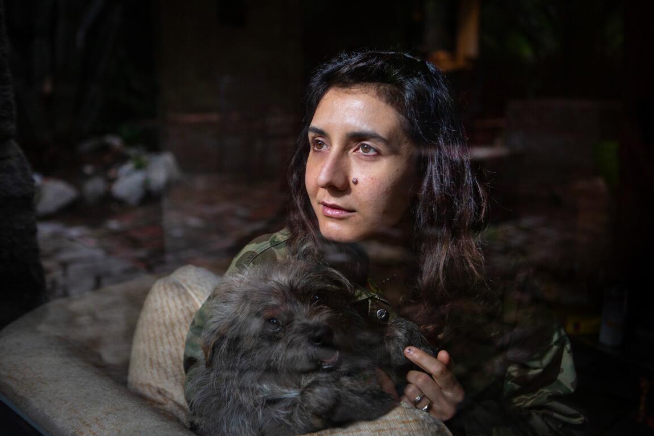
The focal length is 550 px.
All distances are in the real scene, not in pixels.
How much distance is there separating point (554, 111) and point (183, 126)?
2.21 meters

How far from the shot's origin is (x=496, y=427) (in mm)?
1274

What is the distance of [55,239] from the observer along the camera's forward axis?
273 centimetres

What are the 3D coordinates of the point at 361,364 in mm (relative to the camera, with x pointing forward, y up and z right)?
(1079, -287, 68)

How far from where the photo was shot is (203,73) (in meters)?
2.61

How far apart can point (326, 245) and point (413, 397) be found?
364mm

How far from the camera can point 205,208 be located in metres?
3.07

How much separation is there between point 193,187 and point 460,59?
189 centimetres

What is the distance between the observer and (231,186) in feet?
8.89

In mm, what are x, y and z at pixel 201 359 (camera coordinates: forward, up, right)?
(1237, -318, -284)

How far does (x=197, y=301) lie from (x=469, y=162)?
2.73ft

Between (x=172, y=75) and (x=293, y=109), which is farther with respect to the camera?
(x=172, y=75)

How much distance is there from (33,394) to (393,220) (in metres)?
1.11

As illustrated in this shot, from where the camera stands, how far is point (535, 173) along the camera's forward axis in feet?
9.76

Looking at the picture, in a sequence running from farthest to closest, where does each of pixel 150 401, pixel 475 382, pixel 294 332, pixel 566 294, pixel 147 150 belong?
pixel 147 150
pixel 566 294
pixel 150 401
pixel 475 382
pixel 294 332

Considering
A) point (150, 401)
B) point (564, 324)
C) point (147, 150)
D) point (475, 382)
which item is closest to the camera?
point (475, 382)

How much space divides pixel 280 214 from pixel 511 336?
27.4 inches

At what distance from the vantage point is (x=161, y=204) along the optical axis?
3.55 metres

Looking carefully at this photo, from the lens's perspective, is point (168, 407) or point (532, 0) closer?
point (168, 407)

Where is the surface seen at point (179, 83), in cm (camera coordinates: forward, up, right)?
(303, 74, -81)

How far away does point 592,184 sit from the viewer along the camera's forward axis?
3.73 m

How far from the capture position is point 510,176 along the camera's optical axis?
2299mm

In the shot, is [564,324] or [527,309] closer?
[527,309]
